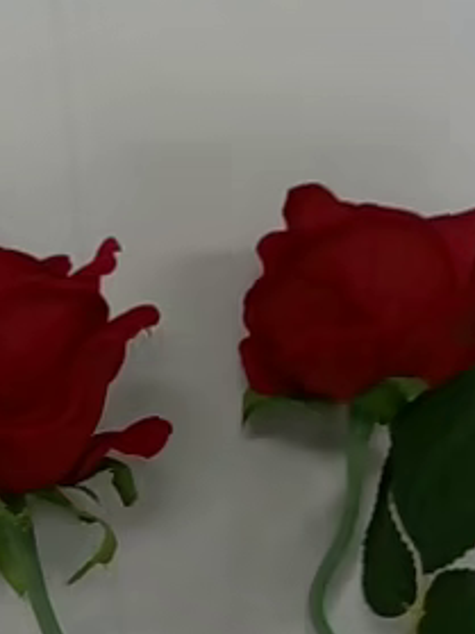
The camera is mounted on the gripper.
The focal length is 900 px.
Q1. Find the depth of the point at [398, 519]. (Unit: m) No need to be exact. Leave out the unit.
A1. 0.26

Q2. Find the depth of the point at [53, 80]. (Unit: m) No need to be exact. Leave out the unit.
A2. 0.29

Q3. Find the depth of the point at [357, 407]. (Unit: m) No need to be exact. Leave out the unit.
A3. 0.27

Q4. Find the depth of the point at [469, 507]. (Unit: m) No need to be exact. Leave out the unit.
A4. 0.24

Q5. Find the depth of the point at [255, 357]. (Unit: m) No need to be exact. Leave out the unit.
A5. 0.28

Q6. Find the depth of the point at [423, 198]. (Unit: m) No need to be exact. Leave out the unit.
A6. 0.34

